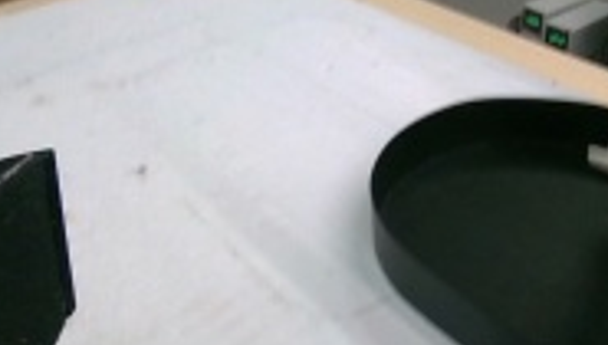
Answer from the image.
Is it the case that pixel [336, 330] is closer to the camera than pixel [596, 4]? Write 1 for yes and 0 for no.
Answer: 1
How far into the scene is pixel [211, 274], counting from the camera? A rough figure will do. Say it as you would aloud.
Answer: Thirty-three centimetres.
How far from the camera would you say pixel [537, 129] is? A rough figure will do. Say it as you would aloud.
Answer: Thirty-eight centimetres.
